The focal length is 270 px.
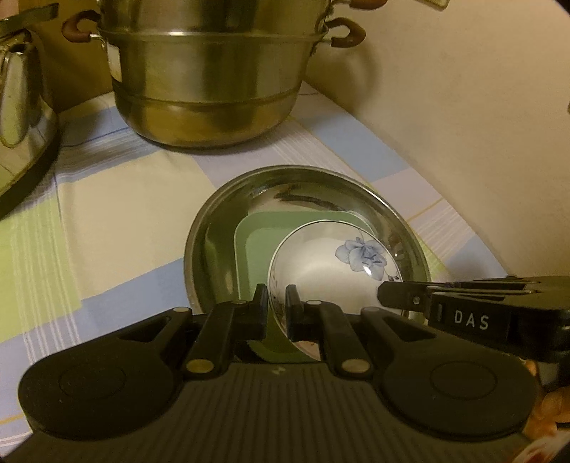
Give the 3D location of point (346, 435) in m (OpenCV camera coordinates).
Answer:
(0.013, 0.040, 0.037)

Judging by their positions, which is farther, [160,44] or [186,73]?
[186,73]

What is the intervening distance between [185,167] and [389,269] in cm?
23.3

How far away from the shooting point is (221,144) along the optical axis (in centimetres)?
29.5

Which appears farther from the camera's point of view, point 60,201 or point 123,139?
point 123,139

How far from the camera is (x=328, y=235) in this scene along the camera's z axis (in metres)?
0.193

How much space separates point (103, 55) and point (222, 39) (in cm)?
27.3

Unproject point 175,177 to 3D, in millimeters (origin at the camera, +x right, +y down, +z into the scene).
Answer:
(-112, -52, 271)

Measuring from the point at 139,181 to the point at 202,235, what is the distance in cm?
12.4

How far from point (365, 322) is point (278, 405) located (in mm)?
50

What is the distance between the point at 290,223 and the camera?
10.04 inches

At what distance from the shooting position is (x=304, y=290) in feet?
0.587

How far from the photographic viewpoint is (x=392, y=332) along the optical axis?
7.3 cm

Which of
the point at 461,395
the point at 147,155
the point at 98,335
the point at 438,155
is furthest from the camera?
the point at 438,155

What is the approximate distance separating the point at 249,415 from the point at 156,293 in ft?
0.591

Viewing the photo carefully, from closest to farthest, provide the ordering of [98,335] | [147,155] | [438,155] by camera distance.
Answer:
[98,335] → [147,155] → [438,155]

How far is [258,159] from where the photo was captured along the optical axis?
0.314 metres

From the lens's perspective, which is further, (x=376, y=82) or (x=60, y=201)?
(x=376, y=82)

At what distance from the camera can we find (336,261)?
7.56 inches

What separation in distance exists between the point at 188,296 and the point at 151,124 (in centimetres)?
20.1

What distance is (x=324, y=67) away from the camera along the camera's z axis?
0.448 metres

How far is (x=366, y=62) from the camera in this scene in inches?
14.84

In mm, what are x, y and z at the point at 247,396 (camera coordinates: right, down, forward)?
(-7, 38, 50)
